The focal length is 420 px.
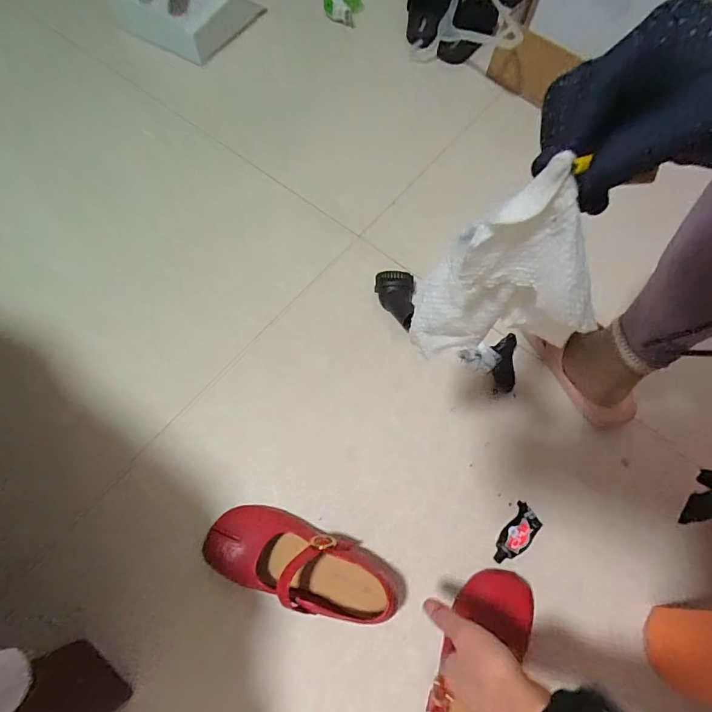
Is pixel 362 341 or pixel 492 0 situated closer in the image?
pixel 362 341

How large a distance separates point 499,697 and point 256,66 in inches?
44.63

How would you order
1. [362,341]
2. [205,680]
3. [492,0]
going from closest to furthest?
[205,680] < [362,341] < [492,0]

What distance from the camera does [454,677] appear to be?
392mm

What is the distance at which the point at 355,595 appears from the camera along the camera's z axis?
0.531 metres

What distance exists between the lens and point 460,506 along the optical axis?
61.0cm

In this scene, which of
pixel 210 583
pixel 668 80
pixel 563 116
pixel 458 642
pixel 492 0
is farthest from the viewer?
pixel 492 0

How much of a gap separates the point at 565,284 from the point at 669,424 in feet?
1.968

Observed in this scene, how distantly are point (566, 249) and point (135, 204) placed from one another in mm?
850

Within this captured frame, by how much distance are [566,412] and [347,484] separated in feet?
1.208

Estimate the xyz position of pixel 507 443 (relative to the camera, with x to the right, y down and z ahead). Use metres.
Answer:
(0.233, 0.134, 0.649)

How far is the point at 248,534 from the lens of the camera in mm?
531

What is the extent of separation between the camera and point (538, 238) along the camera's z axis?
22.5 centimetres

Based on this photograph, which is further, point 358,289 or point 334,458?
point 358,289

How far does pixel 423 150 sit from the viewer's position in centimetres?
104.5

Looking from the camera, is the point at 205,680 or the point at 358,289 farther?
the point at 358,289

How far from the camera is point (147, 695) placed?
498mm

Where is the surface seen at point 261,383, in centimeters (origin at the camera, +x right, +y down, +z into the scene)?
(-15.2, 4.4, 67.9)

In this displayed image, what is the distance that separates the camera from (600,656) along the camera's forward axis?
1.819ft

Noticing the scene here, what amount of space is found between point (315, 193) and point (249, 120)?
229 millimetres

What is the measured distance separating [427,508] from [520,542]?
13.3 cm

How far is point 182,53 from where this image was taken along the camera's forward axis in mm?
919

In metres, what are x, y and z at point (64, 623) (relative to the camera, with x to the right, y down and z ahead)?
(-0.353, 0.324, 0.512)
